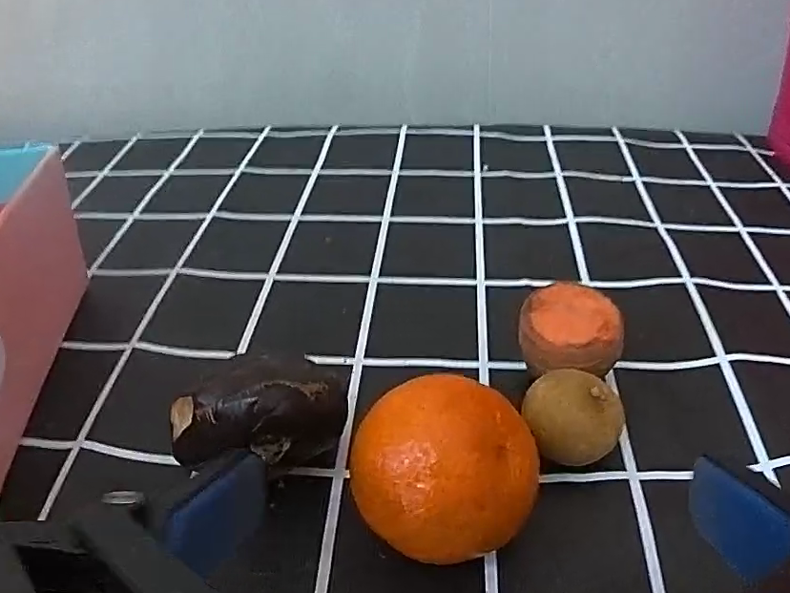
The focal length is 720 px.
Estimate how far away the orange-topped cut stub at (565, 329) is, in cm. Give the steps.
Physical size ≈ 3.0 cm
Edges: (518, 328), (624, 331)
Apparent size = √((624 − 518)² + (331 − 328)²) = 106 px
Distance = focal length × physical size ÷ apparent size = 720 × 3.0 ÷ 106 = 20.4 cm
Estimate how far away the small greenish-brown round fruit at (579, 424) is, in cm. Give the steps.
Physical size ≈ 2.7 cm
Edges: (553, 369), (597, 462)
Apparent size = √((597 − 553)² + (462 − 369)²) = 103 px
Distance = focal length × physical size ÷ apparent size = 720 × 2.7 ÷ 103 = 18.9 cm
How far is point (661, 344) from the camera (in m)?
0.23
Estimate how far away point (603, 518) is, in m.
0.17
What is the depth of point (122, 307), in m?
0.24
